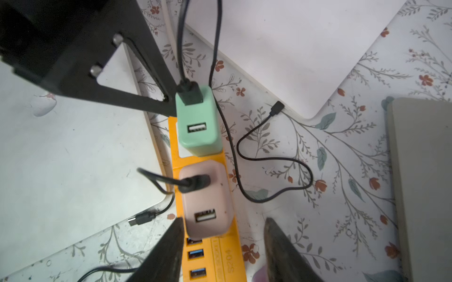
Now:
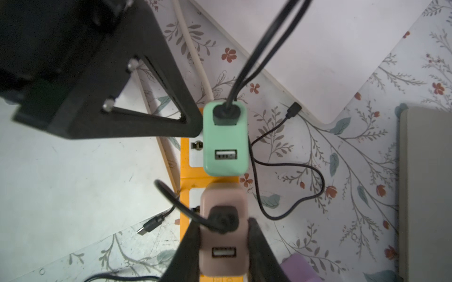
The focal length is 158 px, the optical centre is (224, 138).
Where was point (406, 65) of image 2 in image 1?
[389, 61]
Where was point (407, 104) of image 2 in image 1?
[393, 97]
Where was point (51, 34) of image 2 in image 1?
moved
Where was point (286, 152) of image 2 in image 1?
[272, 148]
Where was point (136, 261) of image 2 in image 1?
[130, 255]
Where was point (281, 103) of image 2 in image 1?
[265, 104]
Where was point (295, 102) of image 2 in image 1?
[278, 101]
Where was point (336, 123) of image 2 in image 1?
[321, 118]
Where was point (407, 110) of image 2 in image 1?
[392, 101]
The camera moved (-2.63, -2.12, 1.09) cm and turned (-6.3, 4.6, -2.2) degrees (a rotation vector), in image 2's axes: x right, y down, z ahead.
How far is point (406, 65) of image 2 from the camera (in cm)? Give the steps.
In image 1: (389, 61)
Lens distortion: small, but non-square pixels can throw off triangulation
Depth: about 18.5 cm
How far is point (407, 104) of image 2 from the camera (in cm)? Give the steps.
In image 1: (393, 97)
Lens distortion: small
With the camera's turn undone = (393, 97) rotated by (6.3, -4.6, 2.2) degrees = (374, 88)
Parallax in x = 374 - 407 = -33 px
Pixels from centre = 374 - 224 = 150 px
Depth = (focal length * move right - pixels from centre * move ahead) / parallax = (158 * (-2.63) - 150 * 1.09) / (-33) = (-415.54 - 163.5) / (-33) = -579.04 / (-33) = 17.5 cm
